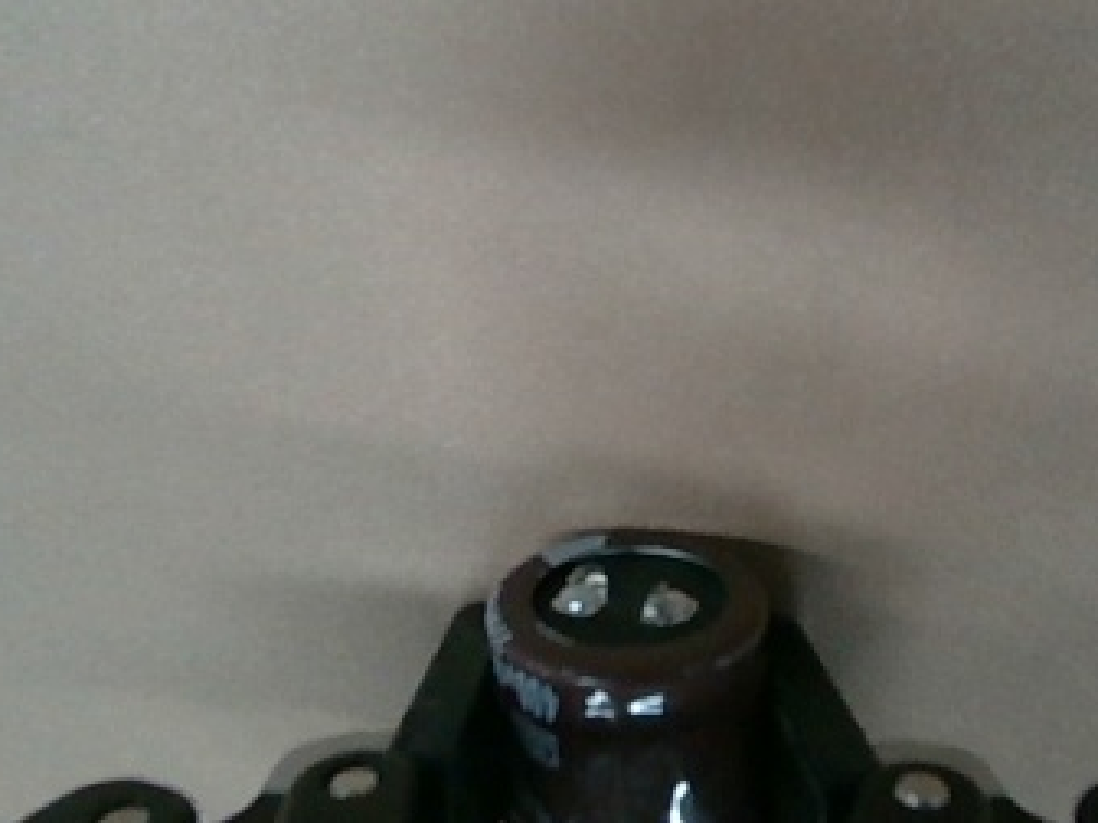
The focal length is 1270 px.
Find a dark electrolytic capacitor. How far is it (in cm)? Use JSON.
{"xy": [625, 635], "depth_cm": 13.3}
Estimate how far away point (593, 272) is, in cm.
14.4
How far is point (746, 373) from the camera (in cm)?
14.5
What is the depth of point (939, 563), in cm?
15.0
